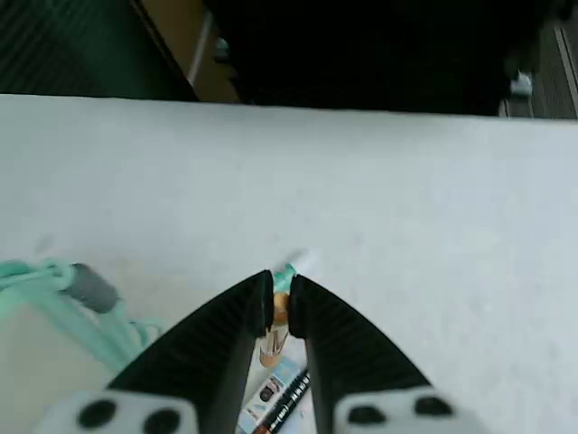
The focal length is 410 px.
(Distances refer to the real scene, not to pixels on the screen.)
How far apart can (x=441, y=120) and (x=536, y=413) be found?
288 mm

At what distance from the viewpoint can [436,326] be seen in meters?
0.338

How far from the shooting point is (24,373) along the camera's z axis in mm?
360

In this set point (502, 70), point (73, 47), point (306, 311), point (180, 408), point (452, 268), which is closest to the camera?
point (180, 408)

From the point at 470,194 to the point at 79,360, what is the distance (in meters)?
0.390

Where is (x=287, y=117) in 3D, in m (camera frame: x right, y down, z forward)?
(-0.011, -0.116, 0.472)

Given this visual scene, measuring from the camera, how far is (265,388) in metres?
0.317

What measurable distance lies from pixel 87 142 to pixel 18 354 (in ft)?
0.800

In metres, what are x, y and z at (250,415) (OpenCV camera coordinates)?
(-0.035, 0.149, 0.307)

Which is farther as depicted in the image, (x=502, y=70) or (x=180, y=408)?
(x=502, y=70)

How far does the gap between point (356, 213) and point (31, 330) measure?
326 millimetres

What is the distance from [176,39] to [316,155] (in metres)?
0.921

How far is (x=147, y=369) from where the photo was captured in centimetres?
8.7

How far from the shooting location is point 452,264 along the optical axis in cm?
36.2

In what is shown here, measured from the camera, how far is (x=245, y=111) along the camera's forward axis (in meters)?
0.484

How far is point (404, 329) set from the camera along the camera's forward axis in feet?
1.111

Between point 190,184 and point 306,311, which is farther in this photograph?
point 190,184

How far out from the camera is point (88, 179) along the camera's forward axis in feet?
1.509

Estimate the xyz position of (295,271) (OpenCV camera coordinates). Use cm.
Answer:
(-0.1, 4.9, 36.9)

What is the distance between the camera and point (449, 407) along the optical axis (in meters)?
0.077

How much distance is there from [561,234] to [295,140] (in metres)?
0.273

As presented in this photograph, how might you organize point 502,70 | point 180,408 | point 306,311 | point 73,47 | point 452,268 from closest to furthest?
point 180,408
point 306,311
point 452,268
point 502,70
point 73,47
